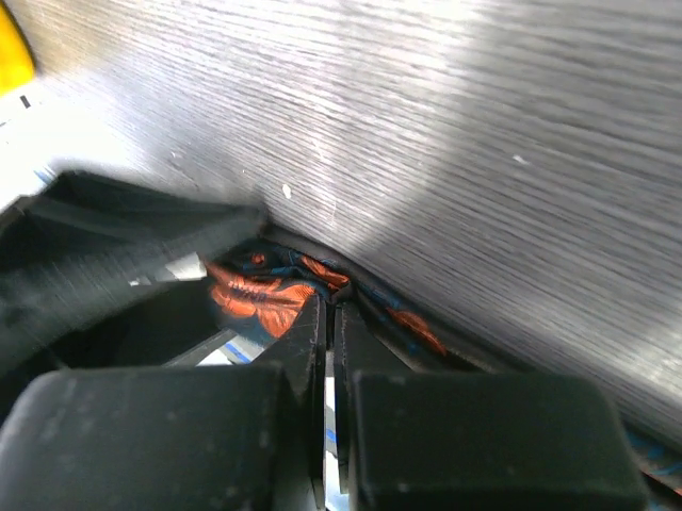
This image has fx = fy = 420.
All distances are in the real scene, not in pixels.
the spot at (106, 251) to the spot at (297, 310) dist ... 6.7cm
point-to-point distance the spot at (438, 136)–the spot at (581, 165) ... 2.7cm
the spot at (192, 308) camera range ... 17.8cm
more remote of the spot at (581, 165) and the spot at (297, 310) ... The spot at (297, 310)
